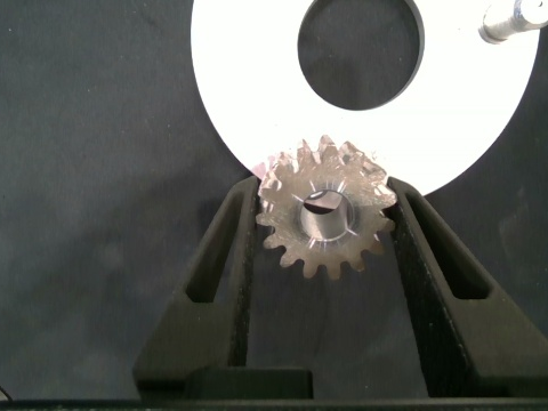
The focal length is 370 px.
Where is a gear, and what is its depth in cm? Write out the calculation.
Pixel: (324, 217)
Edges: (322, 265), (331, 141)
Apparent size = √((331 − 322)² + (265 − 141)²) = 124 px
Real size ≈ 3.7 cm
Distance from the camera = focal length × real size / apparent size = 370 × 3.7 / 124 = 11.0 cm
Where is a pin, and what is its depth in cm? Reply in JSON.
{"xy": [510, 18], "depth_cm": 12.2}
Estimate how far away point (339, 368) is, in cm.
19.6
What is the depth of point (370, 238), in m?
0.108
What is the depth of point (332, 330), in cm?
19.0
